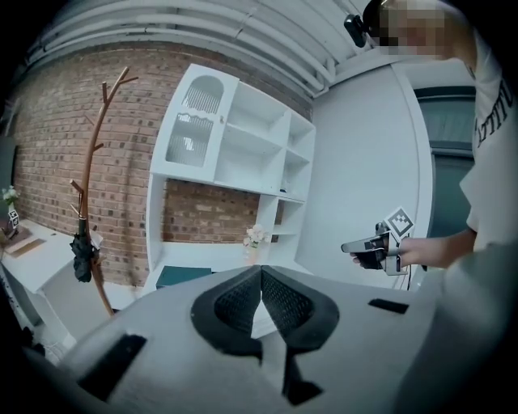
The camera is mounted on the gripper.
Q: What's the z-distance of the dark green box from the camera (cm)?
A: ~42.9 cm
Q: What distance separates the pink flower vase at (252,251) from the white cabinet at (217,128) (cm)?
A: ~76.7 cm
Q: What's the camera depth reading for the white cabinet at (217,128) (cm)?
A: ~52.5 cm
